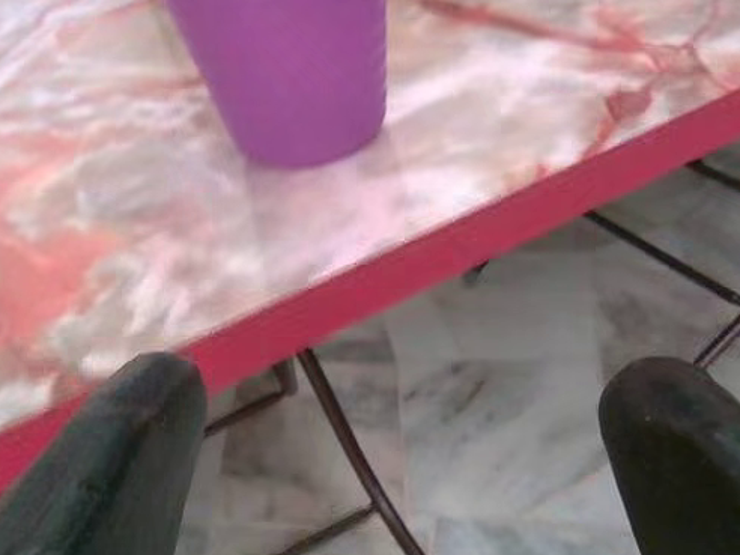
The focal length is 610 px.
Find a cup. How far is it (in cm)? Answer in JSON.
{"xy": [282, 74], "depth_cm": 17.7}
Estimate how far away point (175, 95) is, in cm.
27.6
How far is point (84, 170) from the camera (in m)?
0.235
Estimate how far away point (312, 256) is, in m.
0.170
